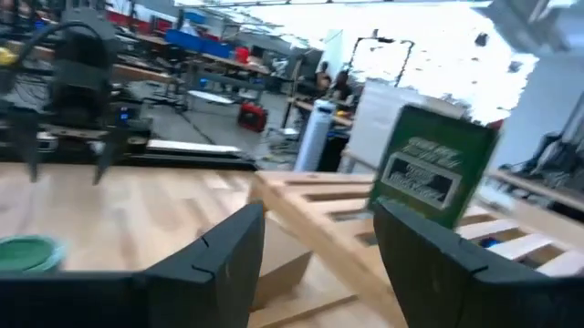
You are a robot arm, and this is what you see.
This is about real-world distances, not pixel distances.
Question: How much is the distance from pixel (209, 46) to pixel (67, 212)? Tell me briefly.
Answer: About 394.2 centimetres, straight-line.

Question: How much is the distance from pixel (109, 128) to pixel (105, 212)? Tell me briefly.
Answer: About 13.4 centimetres, straight-line.

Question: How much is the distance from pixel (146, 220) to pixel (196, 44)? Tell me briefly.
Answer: About 388.6 centimetres, straight-line.

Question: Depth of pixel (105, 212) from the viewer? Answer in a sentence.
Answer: It's about 43.2 centimetres away.

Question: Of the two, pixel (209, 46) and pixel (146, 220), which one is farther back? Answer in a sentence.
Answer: That would be pixel (209, 46).

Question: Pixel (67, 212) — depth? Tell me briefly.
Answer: Around 41.0 centimetres.

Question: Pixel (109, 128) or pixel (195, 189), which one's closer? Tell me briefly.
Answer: Going with pixel (109, 128).

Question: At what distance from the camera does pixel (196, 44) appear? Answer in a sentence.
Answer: That's 381.7 centimetres.

